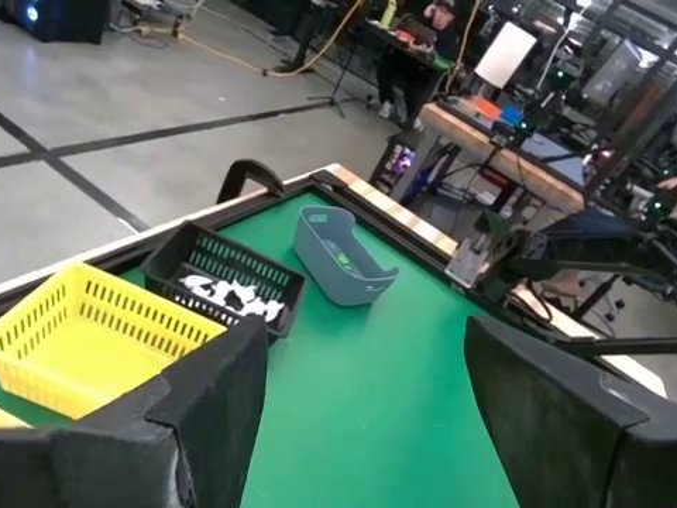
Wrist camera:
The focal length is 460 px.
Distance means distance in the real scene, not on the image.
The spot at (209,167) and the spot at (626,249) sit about 2280 mm from each other.
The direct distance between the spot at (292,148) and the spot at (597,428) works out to 3244 mm.
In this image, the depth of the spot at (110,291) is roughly 393 mm.
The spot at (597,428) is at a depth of 63 mm.
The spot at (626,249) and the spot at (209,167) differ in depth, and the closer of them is the spot at (626,249).
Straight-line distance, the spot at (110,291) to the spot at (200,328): 84 mm.
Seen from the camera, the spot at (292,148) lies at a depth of 3196 mm.
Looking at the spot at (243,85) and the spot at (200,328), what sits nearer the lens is the spot at (200,328).
